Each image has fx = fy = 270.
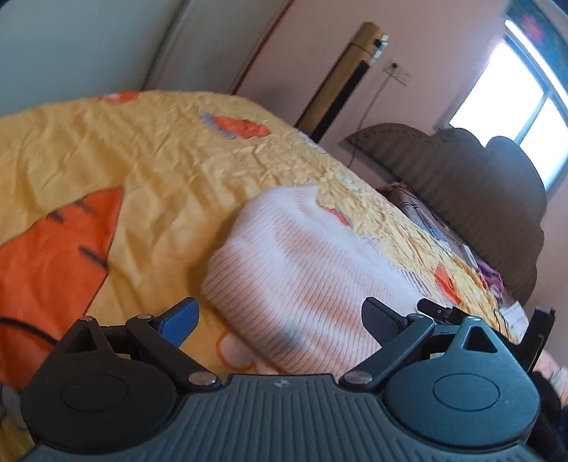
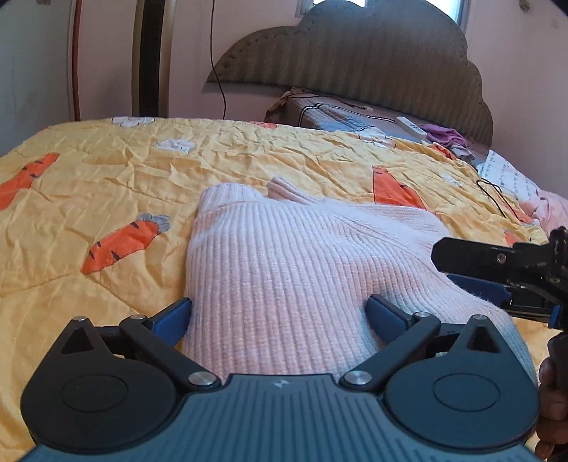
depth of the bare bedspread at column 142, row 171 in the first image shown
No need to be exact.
Approx. 24cm
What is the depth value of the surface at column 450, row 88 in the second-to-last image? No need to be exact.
Approx. 113cm
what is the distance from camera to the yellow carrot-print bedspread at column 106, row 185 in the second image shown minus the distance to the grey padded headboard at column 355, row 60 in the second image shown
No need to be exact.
Approx. -82cm
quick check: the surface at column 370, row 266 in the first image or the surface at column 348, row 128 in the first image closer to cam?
The surface at column 370, row 266 in the first image
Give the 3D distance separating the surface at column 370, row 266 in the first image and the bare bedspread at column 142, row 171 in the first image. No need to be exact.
Approx. 28cm
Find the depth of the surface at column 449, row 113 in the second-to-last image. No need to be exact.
Approx. 121cm
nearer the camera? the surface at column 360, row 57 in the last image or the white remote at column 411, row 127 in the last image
The white remote at column 411, row 127 in the last image
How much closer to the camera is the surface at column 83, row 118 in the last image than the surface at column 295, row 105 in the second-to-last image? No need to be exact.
39cm
